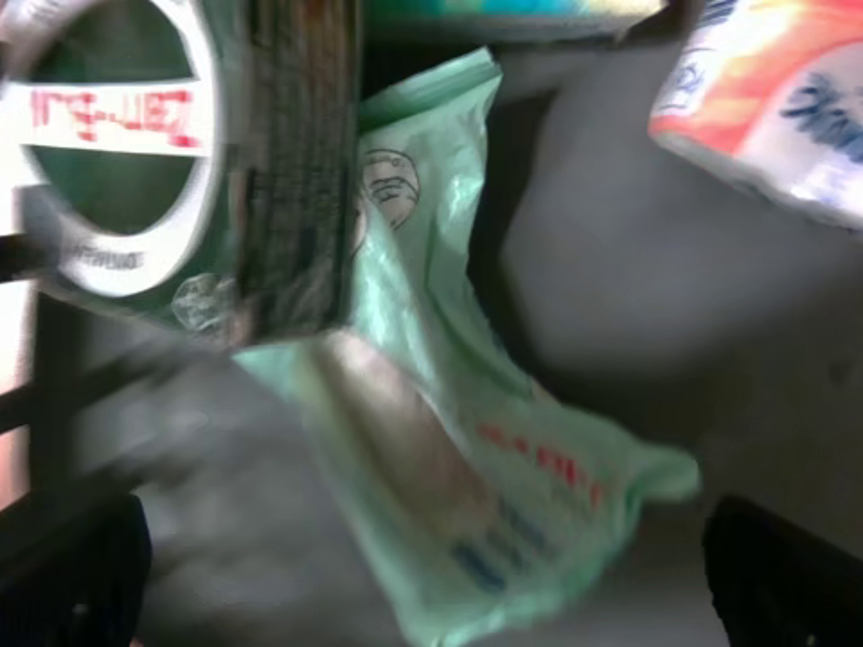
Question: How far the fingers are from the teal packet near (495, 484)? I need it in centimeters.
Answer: 1.8 centimeters.

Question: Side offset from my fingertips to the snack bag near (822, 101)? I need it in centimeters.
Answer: Right 6.6 centimeters.

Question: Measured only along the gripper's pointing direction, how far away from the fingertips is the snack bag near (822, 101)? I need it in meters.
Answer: 0.030 meters.

